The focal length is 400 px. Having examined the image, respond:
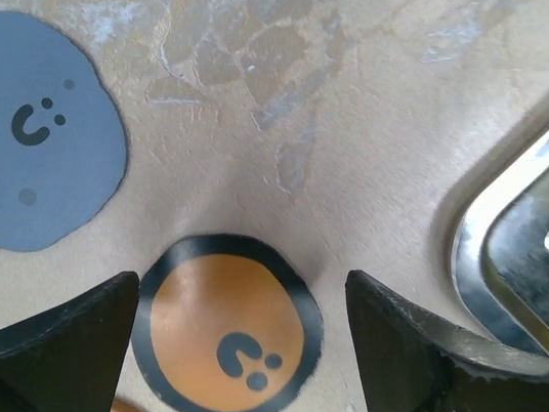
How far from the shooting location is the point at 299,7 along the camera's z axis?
0.150 metres

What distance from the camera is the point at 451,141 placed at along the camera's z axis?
162 mm

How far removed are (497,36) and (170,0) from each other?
125mm

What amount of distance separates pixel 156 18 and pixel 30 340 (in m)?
0.119

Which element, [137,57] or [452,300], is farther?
[452,300]

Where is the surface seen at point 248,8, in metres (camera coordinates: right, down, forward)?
(-0.010, -0.074, 0.149)

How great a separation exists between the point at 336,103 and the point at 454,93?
4.7 centimetres

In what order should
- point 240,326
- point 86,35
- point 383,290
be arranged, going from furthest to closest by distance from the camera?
point 240,326 > point 86,35 > point 383,290

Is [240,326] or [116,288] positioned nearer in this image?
[116,288]

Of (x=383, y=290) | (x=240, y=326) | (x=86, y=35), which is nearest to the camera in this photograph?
(x=383, y=290)

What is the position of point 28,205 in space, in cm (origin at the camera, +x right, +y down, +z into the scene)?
(-9.9, 0.0, 15.6)

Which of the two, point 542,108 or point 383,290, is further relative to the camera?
point 542,108

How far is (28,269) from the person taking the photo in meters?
0.163

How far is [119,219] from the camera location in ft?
0.529

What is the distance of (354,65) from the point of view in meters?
0.155

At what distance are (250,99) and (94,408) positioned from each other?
11.6cm

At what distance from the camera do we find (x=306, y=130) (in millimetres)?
158

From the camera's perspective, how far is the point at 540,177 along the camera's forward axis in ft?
0.520

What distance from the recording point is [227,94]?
0.154 m

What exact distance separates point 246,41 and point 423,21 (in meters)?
0.068

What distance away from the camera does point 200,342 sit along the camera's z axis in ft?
0.565

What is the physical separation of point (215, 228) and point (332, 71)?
77mm

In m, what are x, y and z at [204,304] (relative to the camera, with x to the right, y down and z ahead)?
(-0.030, 0.042, 0.169)
